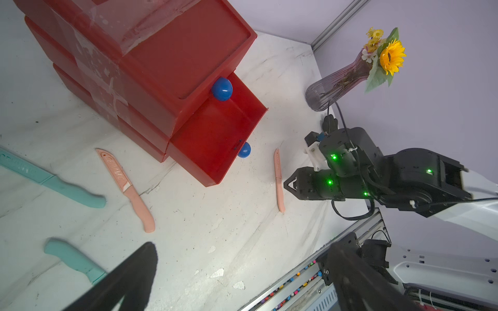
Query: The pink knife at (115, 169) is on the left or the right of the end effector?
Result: Pretty sure it's left.
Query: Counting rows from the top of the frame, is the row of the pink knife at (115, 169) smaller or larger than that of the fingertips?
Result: The row number is smaller for the pink knife at (115, 169).
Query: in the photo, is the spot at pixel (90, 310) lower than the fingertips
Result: Yes.
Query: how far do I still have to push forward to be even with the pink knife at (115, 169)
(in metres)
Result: About 0.212 m.
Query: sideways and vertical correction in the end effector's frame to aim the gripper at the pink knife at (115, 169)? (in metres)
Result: It's 0.239 m to the left and 0.081 m down in the gripper's frame.
